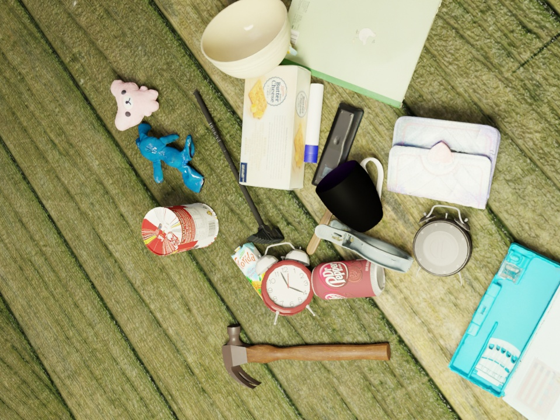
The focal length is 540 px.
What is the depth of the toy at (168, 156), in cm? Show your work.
Endpoints: (139, 124), (199, 192)
Physical size ≈ 17.2 cm
Size in the image = sqrt((199 - 139)^2 + (192 - 124)^2) = 91 px
Distance = focal length * physical size / size in the image = 540 * 17.2 / 91 = 102.1 cm
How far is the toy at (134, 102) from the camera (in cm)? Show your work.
Endpoints: (120, 79), (120, 130)
Physical size ≈ 9.9 cm
Size in the image = 130 - 79 = 51 px
Distance = focal length * physical size / size in the image = 540 * 9.9 / 51 = 104.8 cm
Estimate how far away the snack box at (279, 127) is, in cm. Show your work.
Endpoints: (279, 65), (270, 188)
Physical size ≈ 21.4 cm
Size in the image = sqrt((279 - 270)^2 + (188 - 65)^2) = 123 px
Distance = focal length * physical size / size in the image = 540 * 21.4 / 123 = 94.0 cm
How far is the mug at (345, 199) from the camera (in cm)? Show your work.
Endpoints: (364, 159), (364, 232)
Physical size ≈ 11.9 cm
Size in the image = 232 - 159 = 73 px
Distance = focal length * physical size / size in the image = 540 * 11.9 / 73 = 88.0 cm
